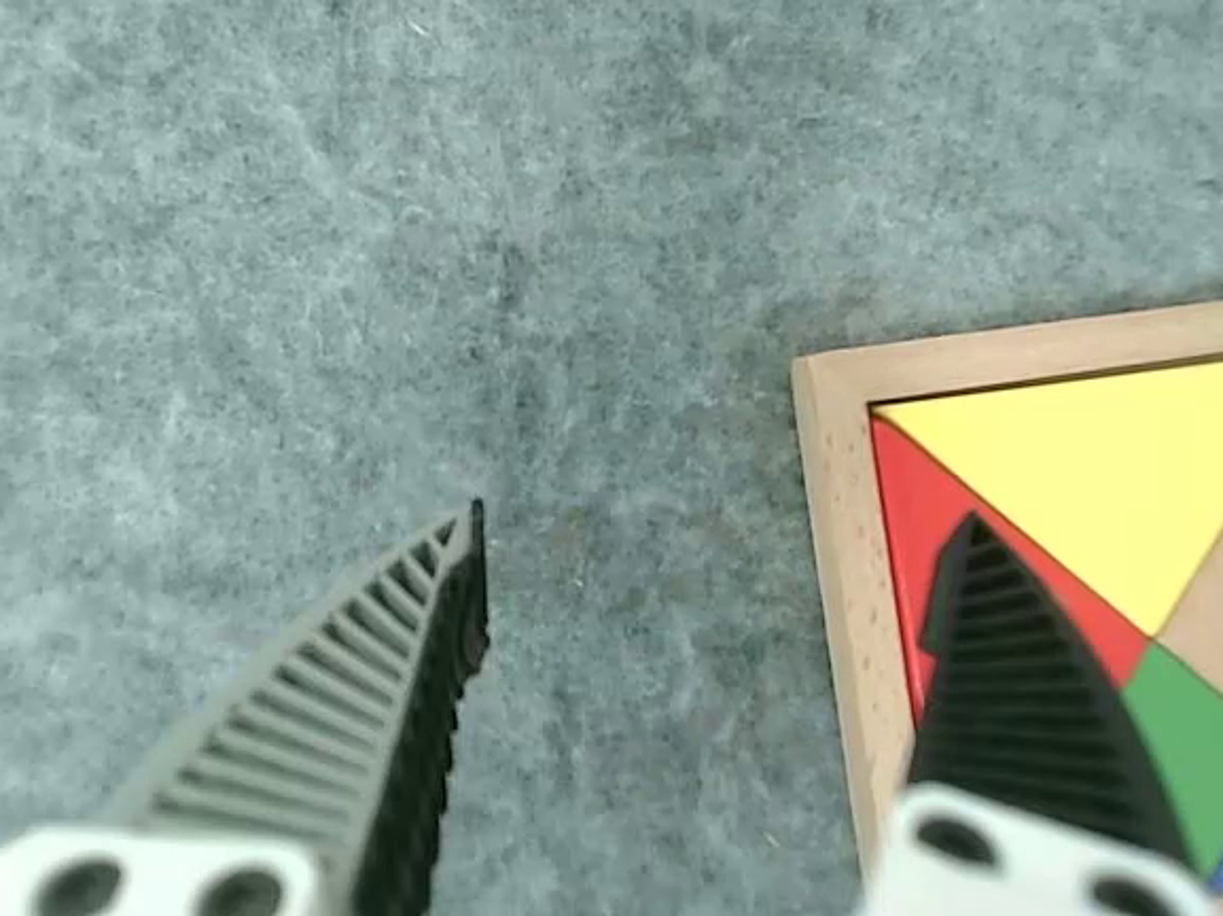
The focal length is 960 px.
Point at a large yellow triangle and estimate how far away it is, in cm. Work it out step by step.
Location: (1124, 471)
Edge pixels: (1070, 383), (1096, 591)
Size in pixels = √((1096 − 1070)² + (591 − 383)²) = 210 px
True size ≈ 3.9 cm
Depth = focal length × true size ÷ size in pixels = 960 × 3.9 ÷ 210 = 17.8 cm
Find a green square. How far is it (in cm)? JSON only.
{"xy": [1204, 745], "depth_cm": 17.9}
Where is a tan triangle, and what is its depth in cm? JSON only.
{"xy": [1213, 630], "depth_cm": 18.1}
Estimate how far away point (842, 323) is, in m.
0.180
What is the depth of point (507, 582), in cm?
16.5
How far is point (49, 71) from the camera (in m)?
0.155
